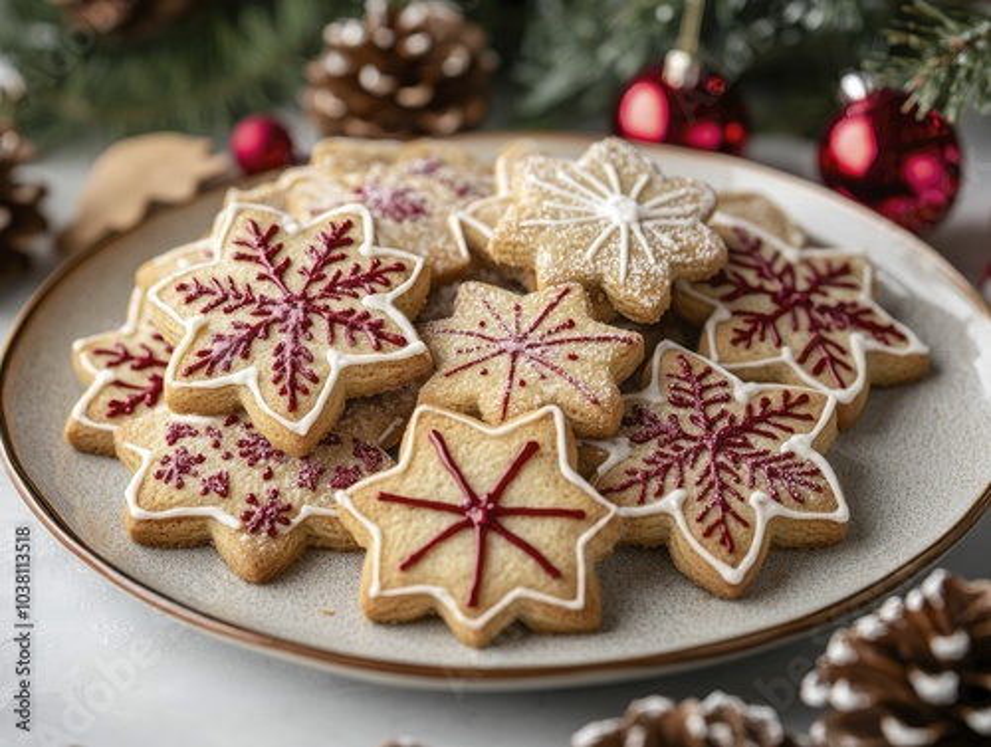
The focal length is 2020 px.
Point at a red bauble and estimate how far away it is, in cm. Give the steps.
Pixel: (892, 159)
Opposite edges: (833, 119), (952, 199)
Span in pixels = sqrt((952 - 833)^2 + (199 - 119)^2) = 143 px
Real span: about 4.6 cm
Distance = focal length * real span / span in pixels = 2020 * 4.6 / 143 = 65.0 cm
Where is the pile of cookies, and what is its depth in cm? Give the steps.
Pixel: (488, 377)
Opposite edges: (84, 395), (922, 371)
Span in pixels = sqrt((922 - 84)^2 + (395 - 371)^2) = 838 px
Real span: about 22.1 cm
Distance = focal length * real span / span in pixels = 2020 * 22.1 / 838 = 53.3 cm
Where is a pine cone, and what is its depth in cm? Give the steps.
Pixel: (688, 726)
Opposite edges: (571, 738), (779, 722)
Span in pixels = sqrt((779 - 571)^2 + (738 - 722)^2) = 209 px
Real span: about 4.6 cm
Distance = focal length * real span / span in pixels = 2020 * 4.6 / 209 = 44.5 cm
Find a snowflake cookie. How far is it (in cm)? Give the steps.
Pixel: (290, 321)
Opposite edges: (175, 351), (427, 290)
Span in pixels = sqrt((427 - 175)^2 + (351 - 290)^2) = 259 px
Real span: about 6.8 cm
Distance = focal length * real span / span in pixels = 2020 * 6.8 / 259 = 53.0 cm
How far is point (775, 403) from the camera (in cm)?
53.3
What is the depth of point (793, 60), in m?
0.76
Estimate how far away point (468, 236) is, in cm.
56.6
